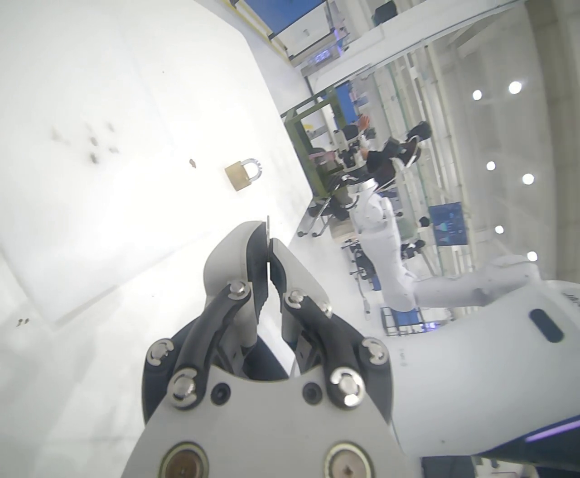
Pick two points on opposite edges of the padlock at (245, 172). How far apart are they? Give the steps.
True span ≈ 4.3 cm
Endpoints: (239, 161), (251, 184)
Span in pixels = √((251 - 239)² + (184 - 161)²) = 26 px
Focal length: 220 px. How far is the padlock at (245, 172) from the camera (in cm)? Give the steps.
Distance = focal length · true span / span in pixels = 220 · 4.3 / 26 = 36.4 cm
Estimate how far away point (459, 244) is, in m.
4.57
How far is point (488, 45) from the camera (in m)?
3.05
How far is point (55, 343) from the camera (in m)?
0.14
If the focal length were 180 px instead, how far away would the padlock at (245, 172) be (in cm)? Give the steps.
Distance = focal length · true span / span in pixels = 180 · 4.3 / 26 = 29.8 cm
